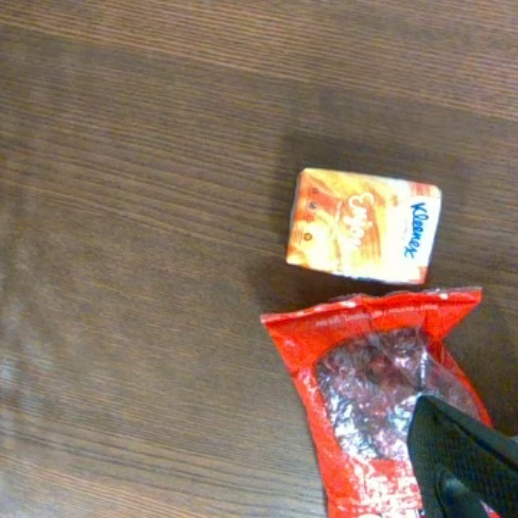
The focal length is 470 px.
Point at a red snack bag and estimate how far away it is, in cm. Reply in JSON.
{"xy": [361, 350], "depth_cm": 24.8}
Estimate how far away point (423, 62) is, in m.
0.27
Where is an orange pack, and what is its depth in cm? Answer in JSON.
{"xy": [366, 216], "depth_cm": 24.9}
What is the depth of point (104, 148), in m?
0.29
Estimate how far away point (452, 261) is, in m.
0.27
